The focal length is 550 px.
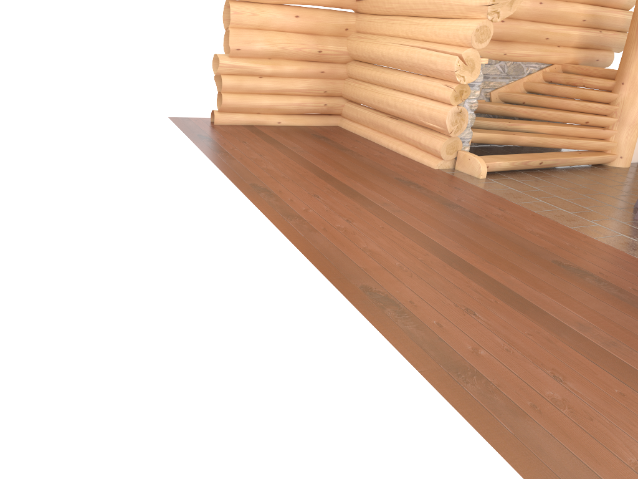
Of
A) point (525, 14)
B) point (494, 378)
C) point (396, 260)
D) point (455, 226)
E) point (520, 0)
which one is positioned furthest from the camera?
point (525, 14)

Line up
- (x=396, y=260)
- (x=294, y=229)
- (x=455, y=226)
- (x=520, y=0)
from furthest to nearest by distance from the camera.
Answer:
(x=520, y=0) > (x=455, y=226) > (x=294, y=229) > (x=396, y=260)

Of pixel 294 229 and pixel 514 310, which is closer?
pixel 514 310

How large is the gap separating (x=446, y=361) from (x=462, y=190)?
12.9 feet

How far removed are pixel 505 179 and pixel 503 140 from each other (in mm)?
940

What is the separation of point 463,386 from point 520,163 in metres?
5.52

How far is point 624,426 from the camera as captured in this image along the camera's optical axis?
2842mm

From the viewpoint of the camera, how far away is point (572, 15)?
30.1ft

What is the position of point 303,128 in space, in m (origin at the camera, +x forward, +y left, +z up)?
(9.75, 0.27, 1.96)

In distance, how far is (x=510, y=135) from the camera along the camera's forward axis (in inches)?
322

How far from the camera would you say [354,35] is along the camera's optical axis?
9.63 meters

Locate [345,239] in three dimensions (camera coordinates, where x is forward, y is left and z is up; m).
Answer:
(4.94, -0.24, 0.00)

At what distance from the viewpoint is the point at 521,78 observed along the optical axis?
939cm

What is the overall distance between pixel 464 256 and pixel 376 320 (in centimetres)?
153

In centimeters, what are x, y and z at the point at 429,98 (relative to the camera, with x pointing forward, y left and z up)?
(786, -157, 201)

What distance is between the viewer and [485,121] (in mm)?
8554

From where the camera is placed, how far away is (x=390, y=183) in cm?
682

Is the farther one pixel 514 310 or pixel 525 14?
pixel 525 14

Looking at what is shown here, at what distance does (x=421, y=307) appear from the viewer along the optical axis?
3864 mm

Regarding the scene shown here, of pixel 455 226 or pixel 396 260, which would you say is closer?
pixel 396 260

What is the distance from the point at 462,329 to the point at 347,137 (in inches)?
242

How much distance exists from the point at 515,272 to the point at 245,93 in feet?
20.6

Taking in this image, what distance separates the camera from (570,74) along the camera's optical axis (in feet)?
30.6
